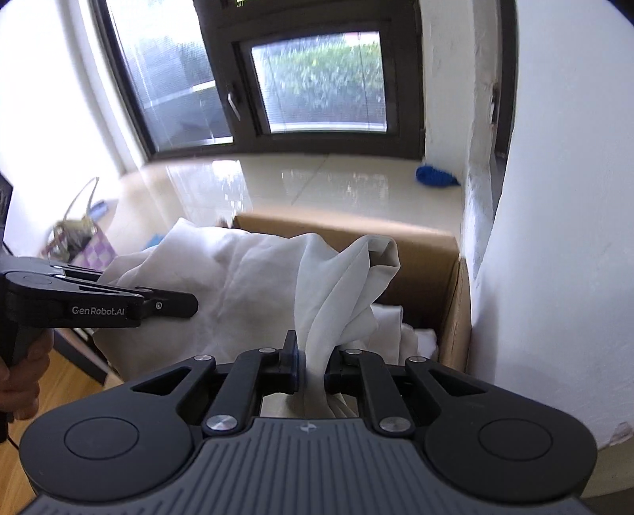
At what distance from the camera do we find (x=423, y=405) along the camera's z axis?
65mm

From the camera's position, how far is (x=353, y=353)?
9.5cm

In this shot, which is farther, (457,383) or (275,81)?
(275,81)

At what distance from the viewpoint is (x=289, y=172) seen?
1.032 m

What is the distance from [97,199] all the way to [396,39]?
1.443 metres

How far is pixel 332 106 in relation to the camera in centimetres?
102.2

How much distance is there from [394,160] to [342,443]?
1.059 metres

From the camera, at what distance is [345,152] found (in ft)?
3.592

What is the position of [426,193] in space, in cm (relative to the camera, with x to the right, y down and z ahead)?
(33.9, -21.2, 79.8)

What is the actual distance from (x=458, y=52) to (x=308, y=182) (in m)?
0.654

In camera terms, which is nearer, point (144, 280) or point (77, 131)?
point (144, 280)

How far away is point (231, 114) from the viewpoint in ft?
3.716

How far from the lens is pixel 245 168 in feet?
3.663

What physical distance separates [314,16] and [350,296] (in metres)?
1.081

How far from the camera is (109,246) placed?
0.594 meters

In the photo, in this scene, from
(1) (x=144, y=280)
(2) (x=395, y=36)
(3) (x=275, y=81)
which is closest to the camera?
(1) (x=144, y=280)

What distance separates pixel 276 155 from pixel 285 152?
44 mm

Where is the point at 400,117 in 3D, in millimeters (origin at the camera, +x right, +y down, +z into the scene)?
(329, -540, 948)

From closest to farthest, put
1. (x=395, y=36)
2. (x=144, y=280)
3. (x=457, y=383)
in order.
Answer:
(x=457, y=383) < (x=144, y=280) < (x=395, y=36)

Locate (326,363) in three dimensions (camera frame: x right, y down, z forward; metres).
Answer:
(0.006, 0.032, 0.097)

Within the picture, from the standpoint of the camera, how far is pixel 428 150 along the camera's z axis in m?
0.895

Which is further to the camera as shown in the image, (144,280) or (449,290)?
(449,290)

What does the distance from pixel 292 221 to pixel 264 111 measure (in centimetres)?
94.5
